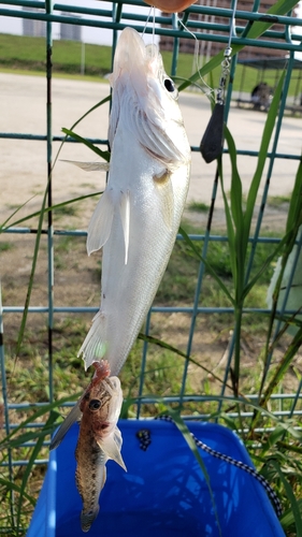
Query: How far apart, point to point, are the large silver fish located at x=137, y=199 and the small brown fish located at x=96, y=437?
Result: about 167 mm
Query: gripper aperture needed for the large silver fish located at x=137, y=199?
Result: about 49 mm
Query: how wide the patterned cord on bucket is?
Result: about 5 mm
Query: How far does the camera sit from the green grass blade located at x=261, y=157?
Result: about 655 mm
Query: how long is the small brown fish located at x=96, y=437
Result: about 116 mm
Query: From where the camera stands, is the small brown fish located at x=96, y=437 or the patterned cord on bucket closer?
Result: the small brown fish
